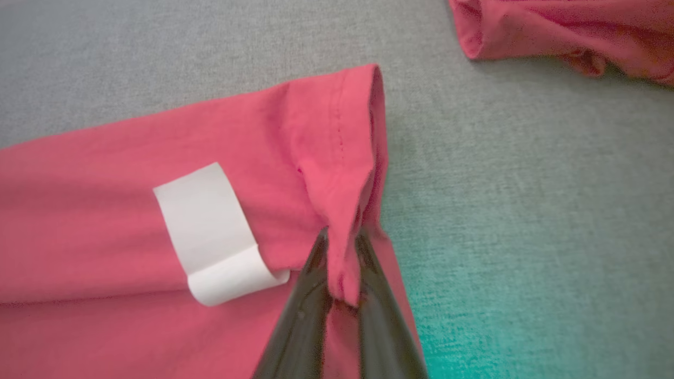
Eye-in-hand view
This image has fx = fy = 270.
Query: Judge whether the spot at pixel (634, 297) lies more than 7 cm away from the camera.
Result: yes
